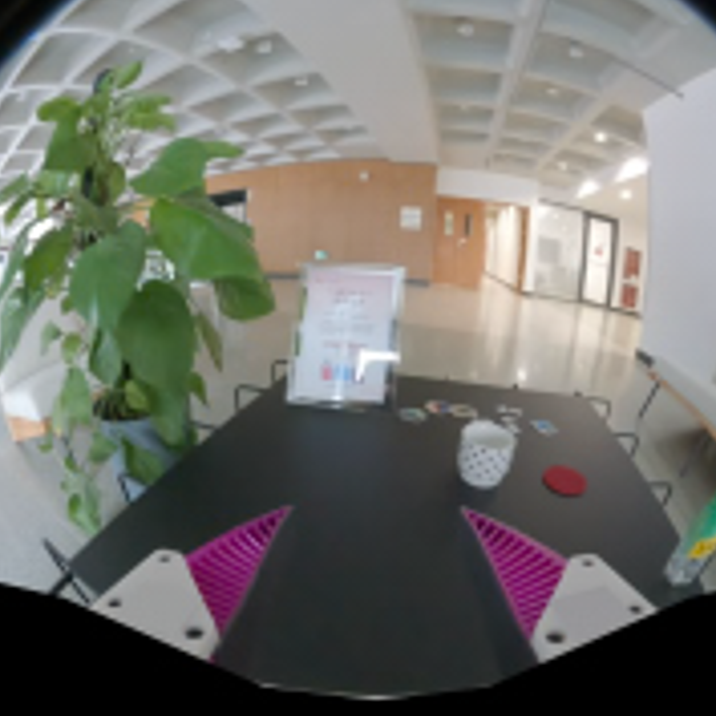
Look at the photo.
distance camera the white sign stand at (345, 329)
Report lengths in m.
About 0.806 m.
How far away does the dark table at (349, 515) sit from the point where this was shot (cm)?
Around 46.7 cm.
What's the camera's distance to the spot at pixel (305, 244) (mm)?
The camera is 7947 mm from the spot at pixel (305, 244).
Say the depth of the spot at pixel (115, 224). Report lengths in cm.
Its depth is about 50.4 cm.
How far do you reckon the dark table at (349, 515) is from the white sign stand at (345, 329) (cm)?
Roughly 44.5 cm in a straight line.
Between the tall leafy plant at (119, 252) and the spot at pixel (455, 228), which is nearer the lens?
It's the tall leafy plant at (119, 252).
